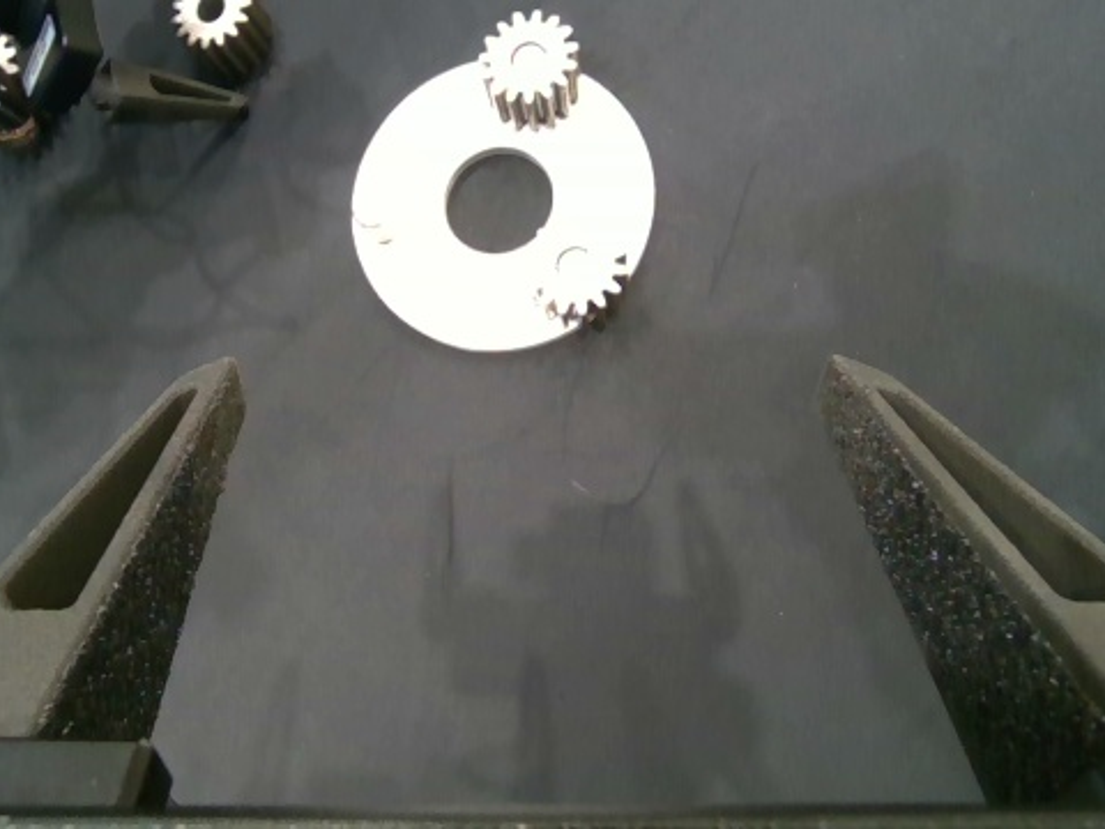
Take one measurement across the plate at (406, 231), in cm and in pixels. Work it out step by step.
True size ≈ 13.5 cm
Opposite edges: (356, 193), (651, 228)
Apparent size = √((651 − 356)² + (228 − 193)²) = 297 px
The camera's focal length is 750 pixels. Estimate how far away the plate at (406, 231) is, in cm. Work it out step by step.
Depth = focal length × true size / apparent size = 750 × 13.5 / 297 = 34.1 cm
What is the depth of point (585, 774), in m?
0.31
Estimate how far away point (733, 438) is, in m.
0.32
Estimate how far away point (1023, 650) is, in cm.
7.7
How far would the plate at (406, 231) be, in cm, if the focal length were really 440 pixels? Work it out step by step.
Depth = focal length × true size / apparent size = 440 × 13.5 / 297 = 20.0 cm
